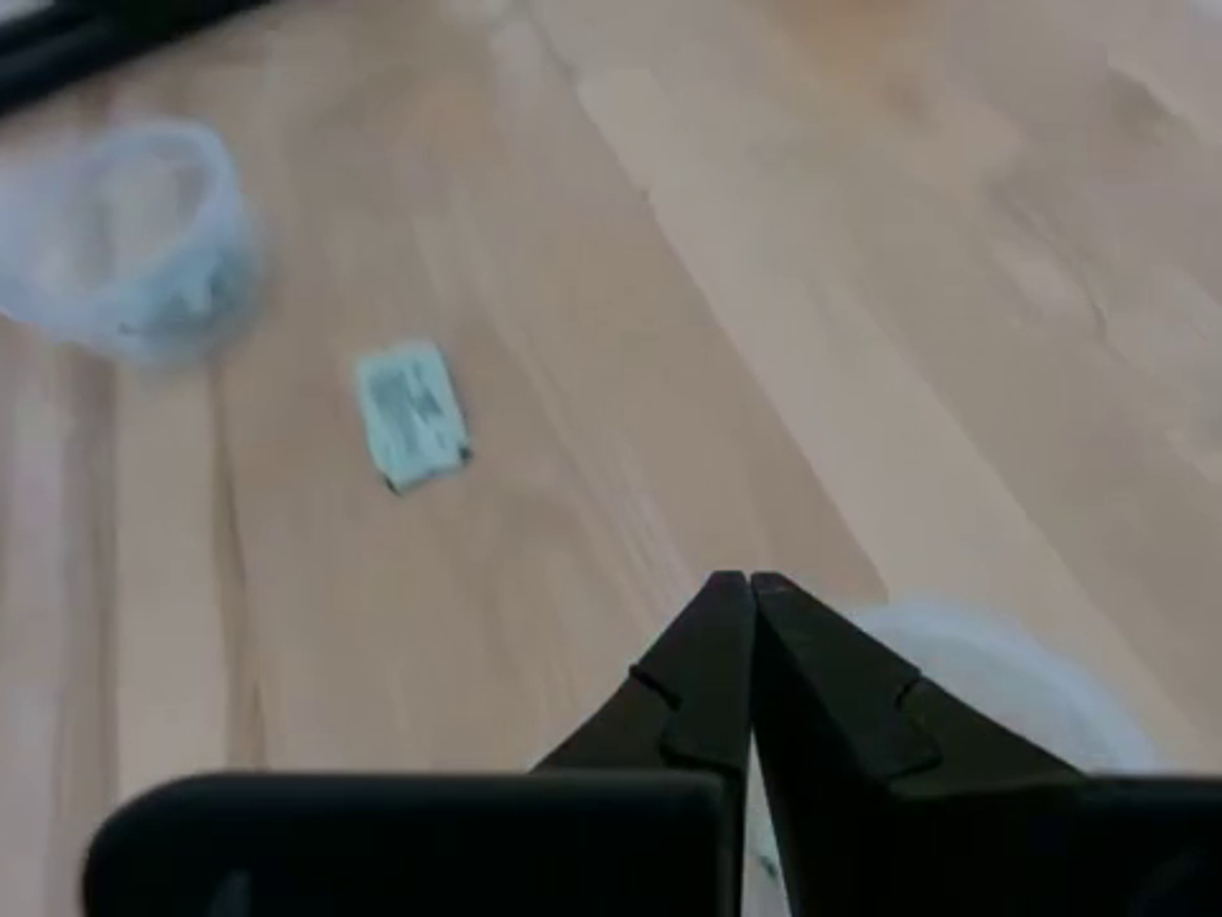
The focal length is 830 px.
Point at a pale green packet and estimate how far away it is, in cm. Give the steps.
Pixel: (400, 378)
Opposite edges: (368, 429), (455, 400)
Size in the image = √((455 − 368)² + (429 − 400)²) = 92 px
Physical size ≈ 3.3 cm
Depth = focal length × physical size ÷ size in the image = 830 × 3.3 ÷ 92 = 29.8 cm
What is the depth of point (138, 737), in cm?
25.3
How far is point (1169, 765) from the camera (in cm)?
19.3
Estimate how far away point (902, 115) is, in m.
0.326
